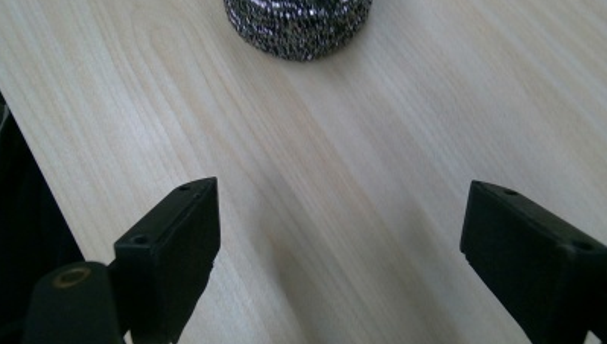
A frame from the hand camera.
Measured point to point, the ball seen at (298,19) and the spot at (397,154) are 6 cm apart.
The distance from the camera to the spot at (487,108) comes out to 13 cm.
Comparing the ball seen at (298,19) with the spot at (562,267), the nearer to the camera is the spot at (562,267).
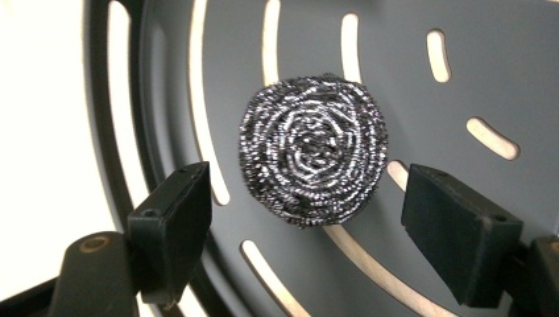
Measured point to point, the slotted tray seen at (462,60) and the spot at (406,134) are 4 cm apart.
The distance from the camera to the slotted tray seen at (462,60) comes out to 13 cm.
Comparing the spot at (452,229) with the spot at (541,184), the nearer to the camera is the spot at (452,229).
